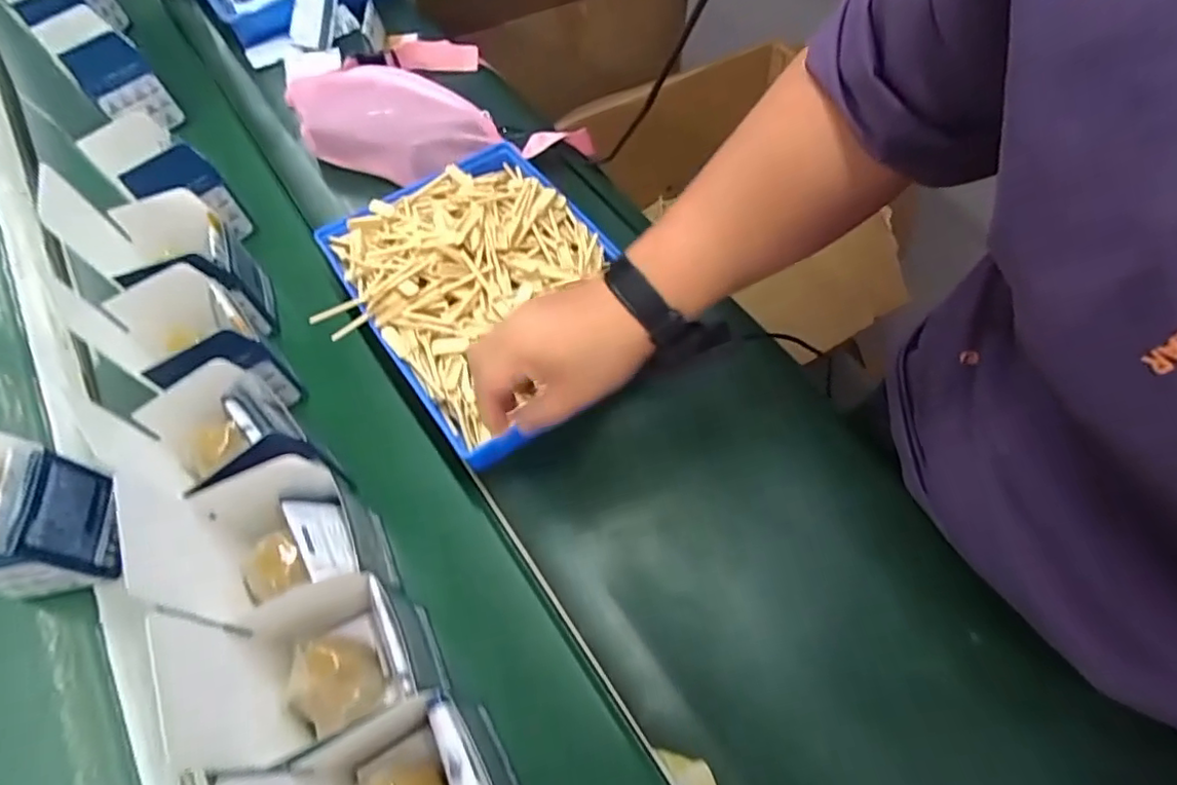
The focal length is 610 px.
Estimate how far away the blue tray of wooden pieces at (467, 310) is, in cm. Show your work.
Opposite edges: (368, 207), (546, 431)
Real size: about 27.7 cm
Apparent size = sqrt((546 - 368)^2 + (431 - 207)^2) = 286 px
Depth = focal length * real size / apparent size = 610 * 27.7 / 286 = 59.1 cm
